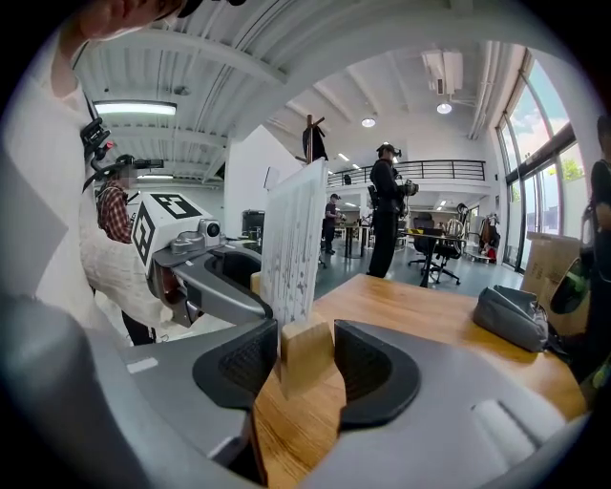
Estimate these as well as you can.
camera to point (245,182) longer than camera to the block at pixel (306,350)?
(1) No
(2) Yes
(2)

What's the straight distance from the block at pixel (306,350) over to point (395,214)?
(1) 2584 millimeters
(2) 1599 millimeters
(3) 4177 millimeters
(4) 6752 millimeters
(2)

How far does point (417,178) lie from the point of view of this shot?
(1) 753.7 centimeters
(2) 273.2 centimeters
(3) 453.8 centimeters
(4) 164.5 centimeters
(3)

